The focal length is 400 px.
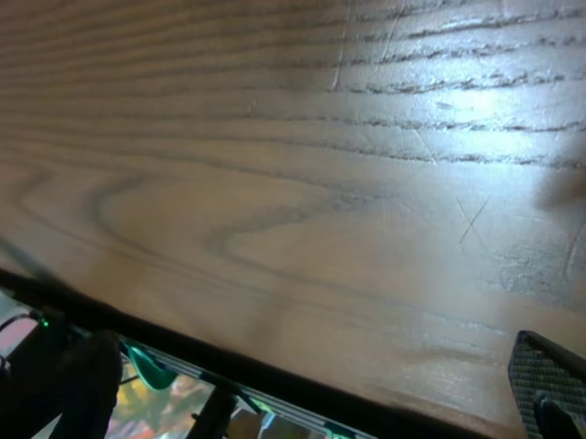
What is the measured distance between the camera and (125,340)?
41.6 cm

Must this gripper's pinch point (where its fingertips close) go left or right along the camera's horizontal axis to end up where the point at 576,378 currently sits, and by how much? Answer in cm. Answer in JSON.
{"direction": "right", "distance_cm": 4.7}

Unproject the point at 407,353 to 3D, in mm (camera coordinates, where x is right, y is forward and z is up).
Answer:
(56, 190, -65)

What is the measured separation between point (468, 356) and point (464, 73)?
5.12 inches

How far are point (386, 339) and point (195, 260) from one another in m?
0.111

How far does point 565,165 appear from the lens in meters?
0.085

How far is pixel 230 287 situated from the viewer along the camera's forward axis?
0.760ft

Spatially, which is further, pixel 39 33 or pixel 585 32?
pixel 39 33

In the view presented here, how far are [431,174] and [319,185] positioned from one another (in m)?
0.038

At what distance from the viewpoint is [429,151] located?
0.326 ft

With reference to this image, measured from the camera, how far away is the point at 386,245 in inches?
5.34

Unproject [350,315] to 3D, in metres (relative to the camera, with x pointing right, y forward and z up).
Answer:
(0.028, 0.187, -0.045)

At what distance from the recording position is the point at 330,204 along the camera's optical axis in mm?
133

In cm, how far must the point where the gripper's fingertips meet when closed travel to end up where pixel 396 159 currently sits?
5.7

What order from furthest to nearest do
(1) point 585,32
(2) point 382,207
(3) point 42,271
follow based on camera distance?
(3) point 42,271 > (2) point 382,207 > (1) point 585,32

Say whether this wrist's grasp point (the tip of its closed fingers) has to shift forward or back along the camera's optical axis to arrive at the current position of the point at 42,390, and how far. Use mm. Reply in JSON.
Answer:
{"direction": "back", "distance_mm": 23}

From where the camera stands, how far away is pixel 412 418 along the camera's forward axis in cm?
25.9

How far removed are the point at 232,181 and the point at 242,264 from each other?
6.2cm

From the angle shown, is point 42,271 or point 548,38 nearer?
point 548,38

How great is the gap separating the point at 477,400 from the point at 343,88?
177 millimetres

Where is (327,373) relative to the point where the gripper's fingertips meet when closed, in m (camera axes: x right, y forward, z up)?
(0.019, 0.173, -0.070)

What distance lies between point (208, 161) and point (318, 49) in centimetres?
6.9

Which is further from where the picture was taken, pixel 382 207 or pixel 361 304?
pixel 361 304

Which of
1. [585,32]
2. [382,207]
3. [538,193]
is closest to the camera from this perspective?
[585,32]

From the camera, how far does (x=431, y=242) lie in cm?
12.4

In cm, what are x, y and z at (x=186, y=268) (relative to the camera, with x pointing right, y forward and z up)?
(-6.4, 24.2, -3.0)

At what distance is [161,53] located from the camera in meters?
0.117
